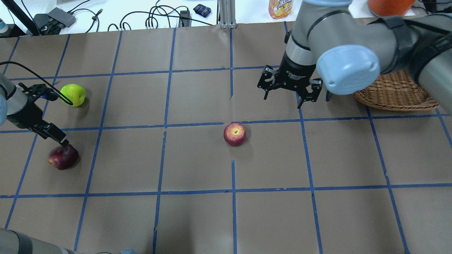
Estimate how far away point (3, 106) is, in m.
0.52
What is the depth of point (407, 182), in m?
0.77
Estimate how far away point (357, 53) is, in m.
0.34
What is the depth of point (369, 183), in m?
0.77
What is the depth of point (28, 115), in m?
0.66
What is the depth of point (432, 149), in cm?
80.7
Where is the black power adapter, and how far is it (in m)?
(182, 22), 1.161 m
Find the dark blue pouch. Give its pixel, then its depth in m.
(205, 11), 1.204 m
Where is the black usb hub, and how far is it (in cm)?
(52, 23), 122.9 cm
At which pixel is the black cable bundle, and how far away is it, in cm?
(166, 11), 121.9 cm
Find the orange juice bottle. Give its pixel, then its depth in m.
(277, 9), 1.143 m
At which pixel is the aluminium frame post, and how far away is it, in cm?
(227, 7), 97.2 cm
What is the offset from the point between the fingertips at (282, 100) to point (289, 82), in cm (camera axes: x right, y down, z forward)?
-1.1, -2.9, -12.0
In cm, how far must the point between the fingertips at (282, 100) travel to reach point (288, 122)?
21.9
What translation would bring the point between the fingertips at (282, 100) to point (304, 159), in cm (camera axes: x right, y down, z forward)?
10.5, 17.8, 14.9
